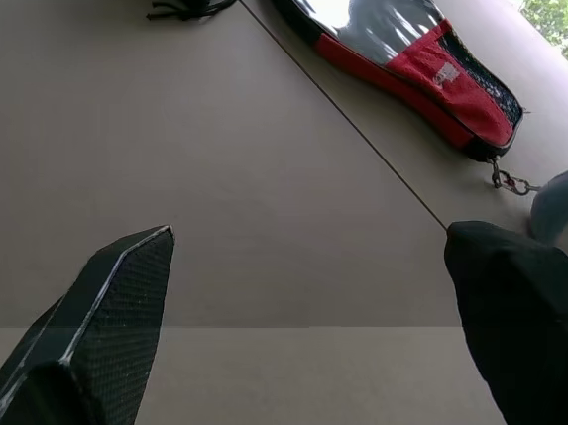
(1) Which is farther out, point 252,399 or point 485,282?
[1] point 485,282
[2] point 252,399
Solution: [2]
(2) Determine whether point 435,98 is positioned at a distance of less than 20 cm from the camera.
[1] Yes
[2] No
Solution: [2]
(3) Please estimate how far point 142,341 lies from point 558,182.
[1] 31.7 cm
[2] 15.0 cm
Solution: [1]
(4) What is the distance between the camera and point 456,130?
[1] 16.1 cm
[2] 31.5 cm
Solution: [2]
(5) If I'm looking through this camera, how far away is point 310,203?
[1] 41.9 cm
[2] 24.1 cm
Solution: [2]
